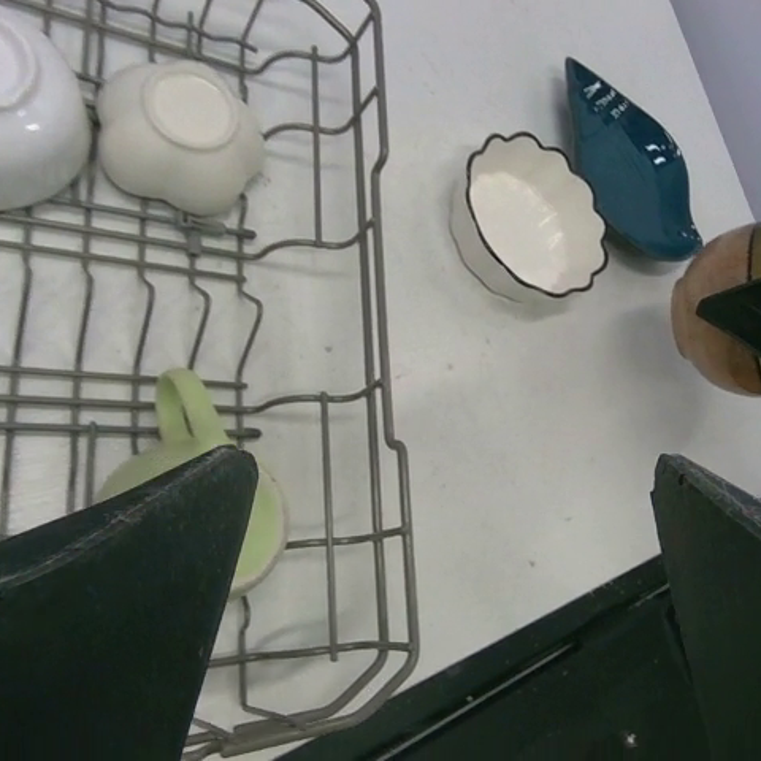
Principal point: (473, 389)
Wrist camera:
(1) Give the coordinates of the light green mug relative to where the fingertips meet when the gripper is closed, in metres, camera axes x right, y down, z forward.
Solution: (-0.130, -0.006, 0.172)
